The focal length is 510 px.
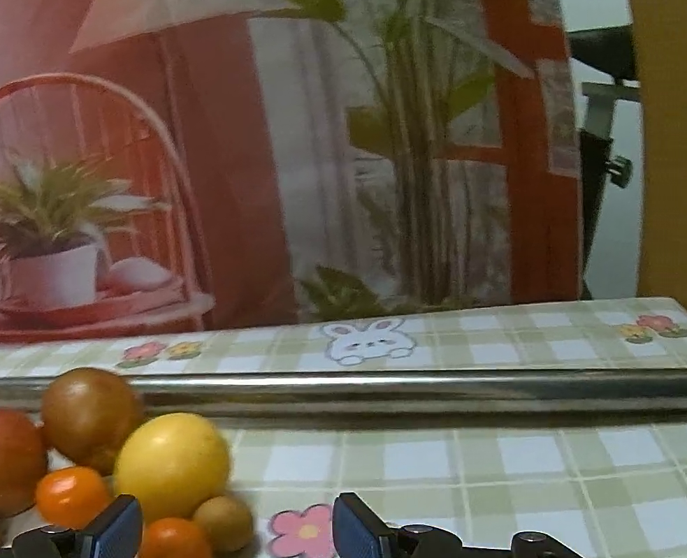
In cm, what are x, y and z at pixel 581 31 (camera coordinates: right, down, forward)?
(42.0, -43.5, 75.6)

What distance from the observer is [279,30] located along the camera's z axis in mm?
569

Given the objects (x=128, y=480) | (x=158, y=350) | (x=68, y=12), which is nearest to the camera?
(x=128, y=480)

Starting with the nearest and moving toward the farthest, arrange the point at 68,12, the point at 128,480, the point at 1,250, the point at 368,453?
the point at 128,480 < the point at 368,453 < the point at 68,12 < the point at 1,250

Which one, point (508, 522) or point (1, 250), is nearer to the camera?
point (508, 522)

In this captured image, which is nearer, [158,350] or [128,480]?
[128,480]

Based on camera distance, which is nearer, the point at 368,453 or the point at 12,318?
the point at 368,453

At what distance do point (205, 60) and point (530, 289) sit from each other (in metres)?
0.490

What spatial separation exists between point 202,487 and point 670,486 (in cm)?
24.5

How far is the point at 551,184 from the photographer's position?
0.625 m

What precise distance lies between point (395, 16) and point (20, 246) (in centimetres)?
58.4

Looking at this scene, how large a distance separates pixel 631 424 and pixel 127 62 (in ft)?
2.067

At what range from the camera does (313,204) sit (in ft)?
2.102

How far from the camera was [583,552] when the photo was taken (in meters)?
0.195

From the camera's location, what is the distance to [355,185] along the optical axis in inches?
24.89

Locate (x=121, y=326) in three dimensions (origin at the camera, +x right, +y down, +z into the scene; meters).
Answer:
(-0.308, 0.061, 0.679)

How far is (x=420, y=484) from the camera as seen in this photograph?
252mm

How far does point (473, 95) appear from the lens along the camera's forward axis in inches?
23.45

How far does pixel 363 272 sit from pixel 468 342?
28.0 cm

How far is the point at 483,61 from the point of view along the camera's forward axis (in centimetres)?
58.3

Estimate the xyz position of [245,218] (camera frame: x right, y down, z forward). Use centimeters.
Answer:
(-12.0, -7.7, 64.6)

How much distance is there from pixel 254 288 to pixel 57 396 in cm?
42.6

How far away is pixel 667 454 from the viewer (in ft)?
0.811
